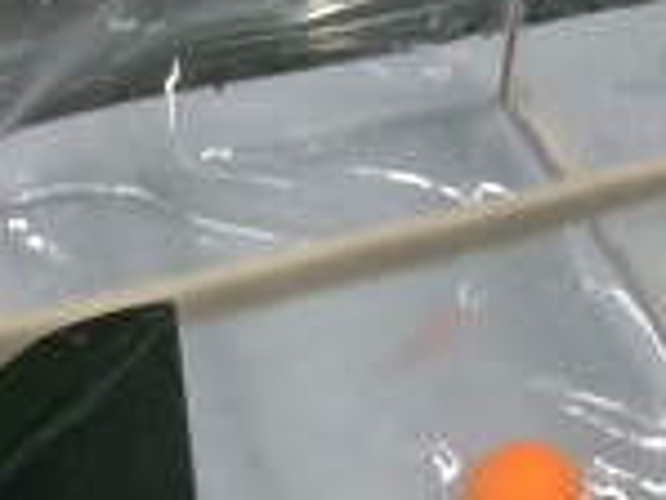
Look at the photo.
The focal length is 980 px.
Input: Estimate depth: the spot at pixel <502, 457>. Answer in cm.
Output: About 30.8cm.
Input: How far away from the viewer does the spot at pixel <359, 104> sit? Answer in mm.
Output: About 429mm.
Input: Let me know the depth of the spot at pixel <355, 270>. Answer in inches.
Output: About 5.5in.
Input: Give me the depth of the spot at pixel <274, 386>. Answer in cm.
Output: About 35.9cm.
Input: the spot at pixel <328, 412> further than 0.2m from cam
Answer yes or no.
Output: Yes.
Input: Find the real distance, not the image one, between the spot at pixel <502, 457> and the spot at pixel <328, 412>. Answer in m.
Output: About 0.071m.
